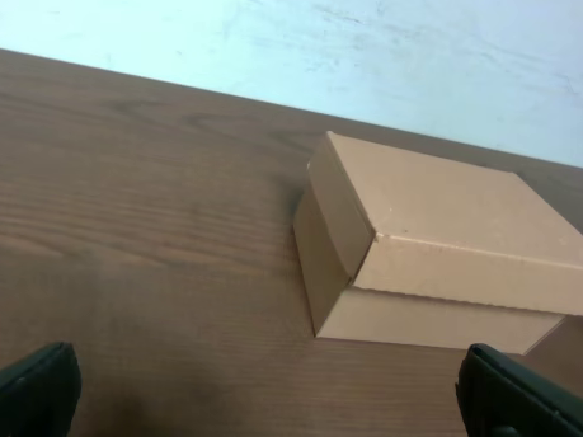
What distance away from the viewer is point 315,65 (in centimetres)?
60.8

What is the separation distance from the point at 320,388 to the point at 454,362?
0.12m

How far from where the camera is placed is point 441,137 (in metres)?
0.73

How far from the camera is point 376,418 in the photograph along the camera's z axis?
0.27 meters

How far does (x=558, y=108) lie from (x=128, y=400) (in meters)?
0.81

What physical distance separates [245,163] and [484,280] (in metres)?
0.28

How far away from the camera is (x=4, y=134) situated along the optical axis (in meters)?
0.37

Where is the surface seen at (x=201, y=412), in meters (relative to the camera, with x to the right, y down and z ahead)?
(-0.053, 0.113, 0.236)

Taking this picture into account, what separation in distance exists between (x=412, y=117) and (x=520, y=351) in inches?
17.13

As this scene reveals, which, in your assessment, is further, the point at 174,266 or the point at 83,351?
the point at 174,266

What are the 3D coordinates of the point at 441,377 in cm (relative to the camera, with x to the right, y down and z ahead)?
(11.1, 11.9, 31.3)

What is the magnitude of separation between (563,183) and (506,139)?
0.12 meters

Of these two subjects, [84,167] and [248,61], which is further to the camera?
[248,61]

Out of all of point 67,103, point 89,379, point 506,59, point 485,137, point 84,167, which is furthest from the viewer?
point 485,137

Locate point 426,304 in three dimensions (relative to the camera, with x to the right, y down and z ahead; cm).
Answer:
(9.5, 6.1, 29.8)

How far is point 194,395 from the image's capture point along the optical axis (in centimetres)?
24.2

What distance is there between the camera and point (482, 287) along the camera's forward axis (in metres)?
0.28

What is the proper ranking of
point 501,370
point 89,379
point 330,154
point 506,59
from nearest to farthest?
point 501,370, point 89,379, point 330,154, point 506,59

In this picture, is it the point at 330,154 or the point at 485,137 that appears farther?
the point at 485,137

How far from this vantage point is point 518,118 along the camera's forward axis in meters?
0.74

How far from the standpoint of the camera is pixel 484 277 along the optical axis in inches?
10.92

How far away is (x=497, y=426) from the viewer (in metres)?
0.09

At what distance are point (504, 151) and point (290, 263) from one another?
582 millimetres
